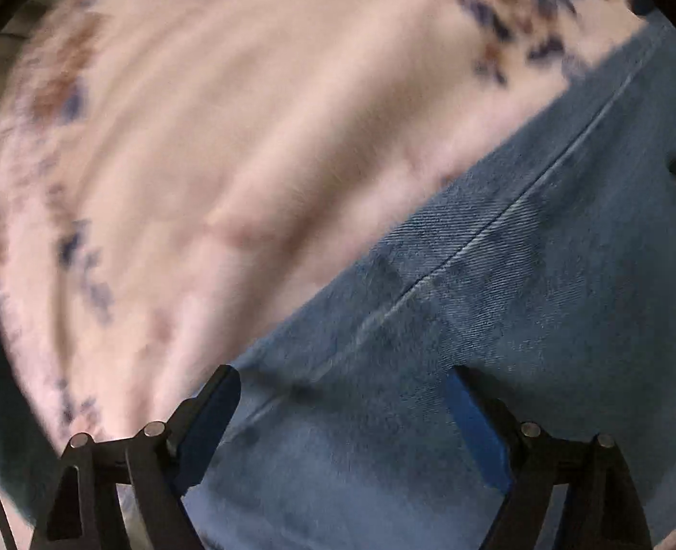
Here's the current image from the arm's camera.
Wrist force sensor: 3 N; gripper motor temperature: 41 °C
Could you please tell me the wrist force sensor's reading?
It reads 3 N.
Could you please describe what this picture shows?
A blue denim item with a stitched seam lies on a cream and pinkish fabric with a dark floral pattern, with two dark gripper fingers at the bottom of the view.
From the camera's viewpoint, is point <181, 439> closer in than the floral bedspread at <223, 151>? (yes/no)
Yes
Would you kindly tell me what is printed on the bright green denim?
The denim is actually blue rather than bright green, and no print can be seen on it.
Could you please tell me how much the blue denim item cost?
I'm sorry, but the photo doesn't show what the denim cost.
depth from camera for point <212, 327>
Point <212, 327> appears at a camera distance of 13.3 centimetres.
Which is closest to the camera between point <334, 191> and point <99, 262>?
From the camera's viewpoint, the closer of point <334, 191> and point <99, 262> is point <334, 191>.
How much more distant than point <492, 446> is point <440, 469>?
The depth of point <440, 469> exceeds that of point <492, 446> by 4.9 centimetres.
